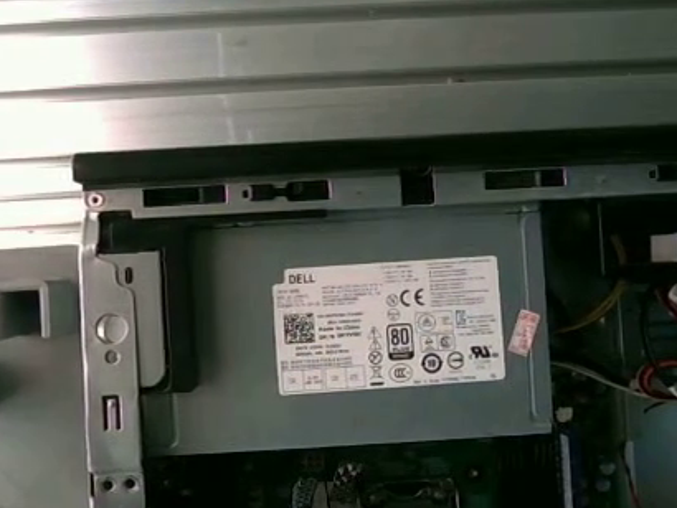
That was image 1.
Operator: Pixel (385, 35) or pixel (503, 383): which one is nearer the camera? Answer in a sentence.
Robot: Pixel (503, 383) is closer.
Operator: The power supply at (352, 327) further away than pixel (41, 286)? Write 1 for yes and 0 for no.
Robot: 0
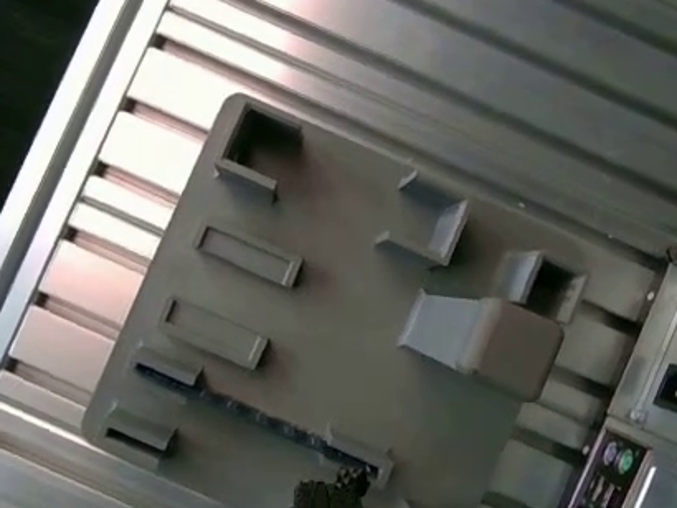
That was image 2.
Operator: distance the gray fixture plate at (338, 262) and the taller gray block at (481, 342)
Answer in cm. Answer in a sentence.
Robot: The distance is about 14 centimetres.
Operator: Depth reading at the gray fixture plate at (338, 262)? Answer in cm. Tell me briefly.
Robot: About 36 centimetres from the camera.
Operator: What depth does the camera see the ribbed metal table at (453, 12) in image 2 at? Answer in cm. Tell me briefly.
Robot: About 38 centimetres.
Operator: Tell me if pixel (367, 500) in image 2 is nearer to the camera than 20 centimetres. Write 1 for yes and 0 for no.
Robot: 0
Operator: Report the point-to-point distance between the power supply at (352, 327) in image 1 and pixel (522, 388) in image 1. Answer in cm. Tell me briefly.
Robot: Roughly 6 centimetres in a straight line.
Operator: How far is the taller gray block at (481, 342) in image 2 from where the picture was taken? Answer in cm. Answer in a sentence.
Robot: That's 23 centimetres.
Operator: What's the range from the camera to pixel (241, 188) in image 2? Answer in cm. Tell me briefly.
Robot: 36 centimetres.
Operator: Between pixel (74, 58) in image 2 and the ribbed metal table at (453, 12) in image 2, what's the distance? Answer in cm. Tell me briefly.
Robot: 22 centimetres or so.
